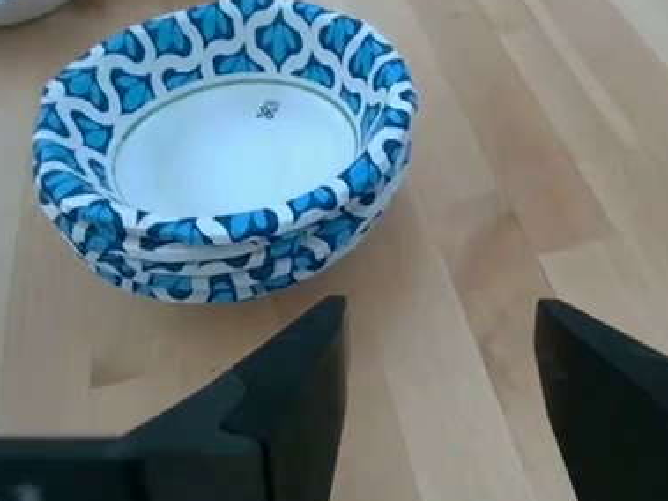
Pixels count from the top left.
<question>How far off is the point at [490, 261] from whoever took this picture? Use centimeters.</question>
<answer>30.3</answer>
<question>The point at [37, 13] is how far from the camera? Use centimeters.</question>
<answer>47.1</answer>
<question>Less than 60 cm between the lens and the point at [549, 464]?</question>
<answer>yes</answer>
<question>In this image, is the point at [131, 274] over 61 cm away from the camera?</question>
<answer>no</answer>
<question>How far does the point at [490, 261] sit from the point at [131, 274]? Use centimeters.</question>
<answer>17.8</answer>
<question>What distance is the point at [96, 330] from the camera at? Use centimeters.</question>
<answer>31.4</answer>
